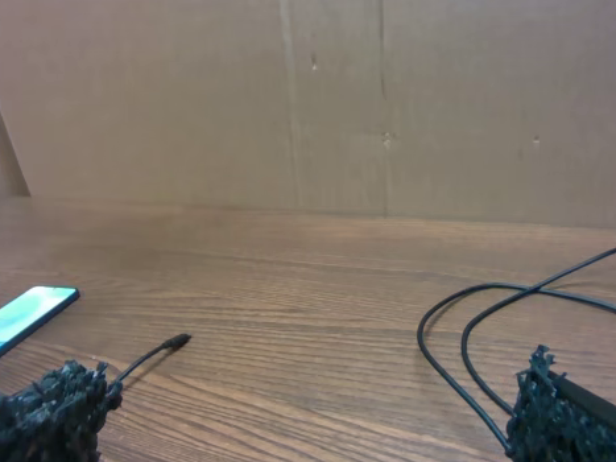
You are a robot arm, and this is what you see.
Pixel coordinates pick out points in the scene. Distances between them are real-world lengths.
What's the spatial distance between point (533,185) and point (581,329)? Tell me briefly.
My estimate is 240 mm.

Camera distance of point (449,316)? Tell me briefly.
It's about 418 mm away.

What's the depth of point (137,52) in this frame? Tell me briefly.
Estimated at 713 mm.

What depth would a depth sensor at the camera report for point (90,137)? Tell me briefly.
I'd estimate 832 mm.

How far does the camera sit from point (533,185)? Tell me briefly.
Maybe 559 mm.

Quick check: how far is point (90,137) from point (449,316)? Tell me briefly.
I'd say 745 mm.

Find the depth of point (401,155). Tell me briefly.
Somewhere near 611 mm.

What distance is there between point (479,275) and point (137,52)? Tell me briefly.
It's about 634 mm.

